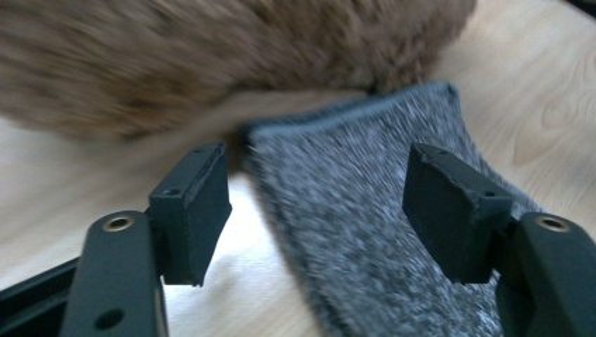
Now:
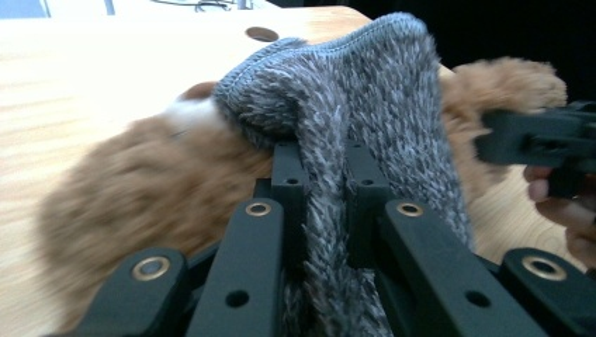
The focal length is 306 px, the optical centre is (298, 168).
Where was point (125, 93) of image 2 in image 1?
out of view
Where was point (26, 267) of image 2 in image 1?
out of view
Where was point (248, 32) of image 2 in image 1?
out of view
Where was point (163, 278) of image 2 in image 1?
on the gripper
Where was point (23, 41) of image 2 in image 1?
out of view
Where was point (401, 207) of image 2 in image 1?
on the gripper
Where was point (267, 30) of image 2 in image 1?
out of view
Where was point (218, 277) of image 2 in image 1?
on the gripper
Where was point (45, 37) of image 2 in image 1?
out of view
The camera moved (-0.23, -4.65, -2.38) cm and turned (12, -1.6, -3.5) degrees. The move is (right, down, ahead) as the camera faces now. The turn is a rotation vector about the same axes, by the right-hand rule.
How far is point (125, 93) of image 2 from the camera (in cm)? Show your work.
Match in image 1: out of view, so can't triangulate
Estimated depth ≈ 29.1 cm
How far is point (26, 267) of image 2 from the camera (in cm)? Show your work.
Match in image 1: out of view, so can't triangulate
Estimated depth ≈ 17.1 cm
